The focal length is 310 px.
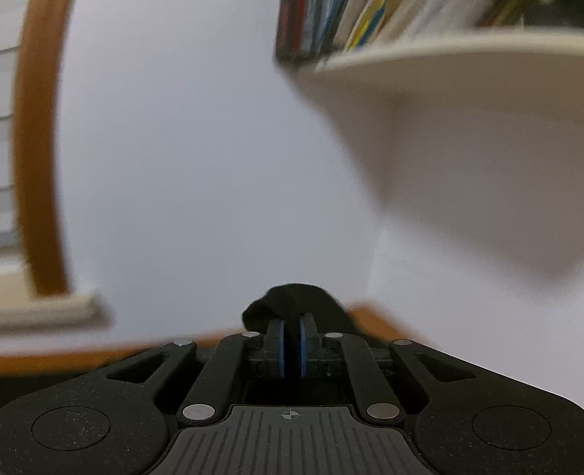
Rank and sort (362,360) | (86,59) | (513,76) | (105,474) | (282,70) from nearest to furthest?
(105,474)
(362,360)
(513,76)
(86,59)
(282,70)

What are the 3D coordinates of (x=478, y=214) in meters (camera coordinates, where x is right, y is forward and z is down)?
(0.314, 0.463, -0.041)

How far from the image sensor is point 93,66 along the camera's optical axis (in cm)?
34.0

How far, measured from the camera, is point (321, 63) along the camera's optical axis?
0.438 metres

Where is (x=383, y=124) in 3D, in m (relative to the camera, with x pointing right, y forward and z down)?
(0.182, 0.585, -0.228)

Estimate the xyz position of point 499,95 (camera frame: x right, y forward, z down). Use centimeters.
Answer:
(27.9, 32.8, -19.5)

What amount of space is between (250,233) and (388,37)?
15.12 inches

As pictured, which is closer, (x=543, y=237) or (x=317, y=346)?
(x=317, y=346)

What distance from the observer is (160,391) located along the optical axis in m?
0.060

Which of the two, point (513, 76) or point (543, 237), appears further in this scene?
point (543, 237)

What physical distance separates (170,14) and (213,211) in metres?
0.331

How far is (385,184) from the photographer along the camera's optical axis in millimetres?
633

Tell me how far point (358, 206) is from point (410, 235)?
0.393 feet

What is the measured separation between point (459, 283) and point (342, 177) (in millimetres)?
292

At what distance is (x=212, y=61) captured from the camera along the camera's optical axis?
0.418 metres

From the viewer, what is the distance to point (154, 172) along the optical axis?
1.409 ft

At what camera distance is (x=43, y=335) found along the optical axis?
1.323 ft

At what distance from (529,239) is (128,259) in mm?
619

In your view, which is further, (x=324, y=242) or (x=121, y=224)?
(x=324, y=242)

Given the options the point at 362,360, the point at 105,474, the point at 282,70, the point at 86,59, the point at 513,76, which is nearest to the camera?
the point at 105,474

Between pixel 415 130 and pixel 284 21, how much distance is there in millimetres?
314

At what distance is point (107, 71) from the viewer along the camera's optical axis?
0.351m

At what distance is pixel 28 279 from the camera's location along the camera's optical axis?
0.376m
